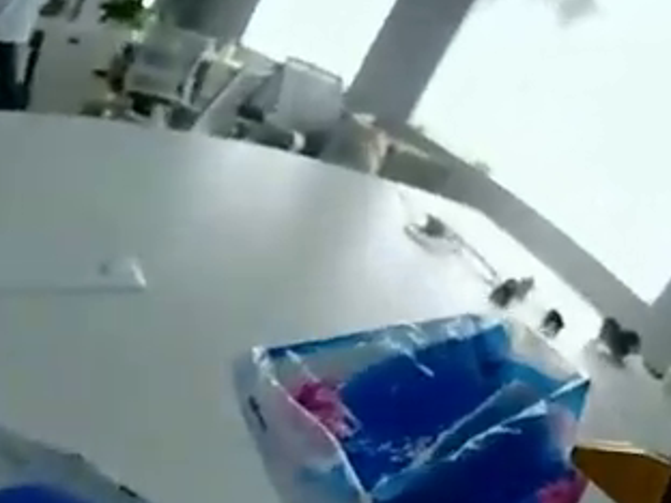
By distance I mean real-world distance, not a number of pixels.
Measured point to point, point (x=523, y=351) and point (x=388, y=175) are 216.2 cm apart.
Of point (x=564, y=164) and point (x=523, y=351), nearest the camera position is point (x=523, y=351).
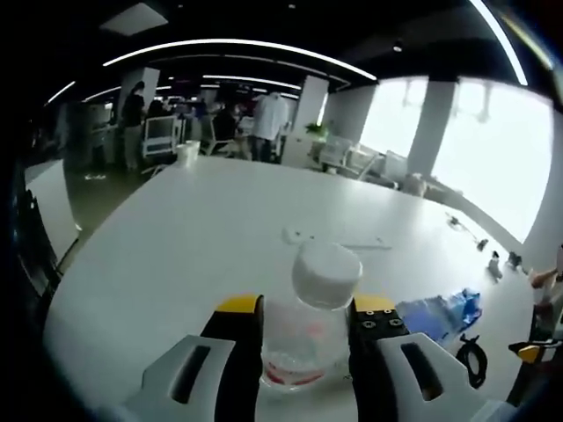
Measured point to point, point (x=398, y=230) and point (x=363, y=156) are 263.4 cm apart.
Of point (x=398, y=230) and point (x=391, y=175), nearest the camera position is point (x=398, y=230).
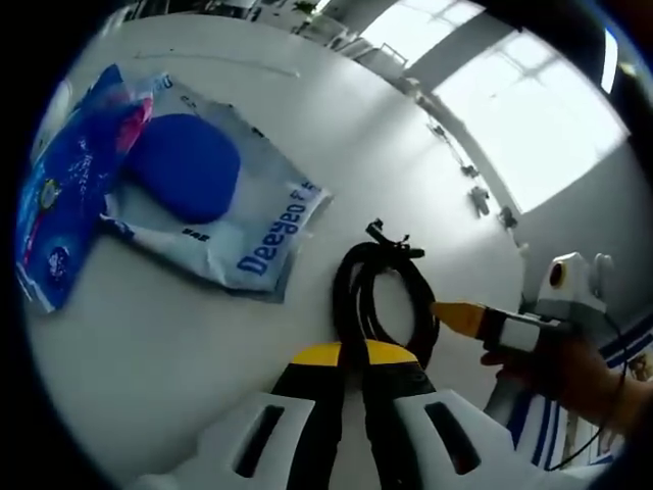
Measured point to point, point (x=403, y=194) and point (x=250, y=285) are 23.2 cm apart.
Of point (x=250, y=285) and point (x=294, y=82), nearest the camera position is point (x=250, y=285).
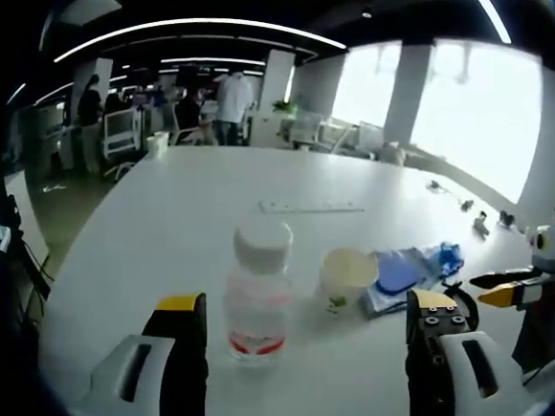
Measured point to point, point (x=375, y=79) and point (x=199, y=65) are 299.0 cm apart.
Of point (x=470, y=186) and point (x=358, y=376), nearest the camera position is point (x=358, y=376).
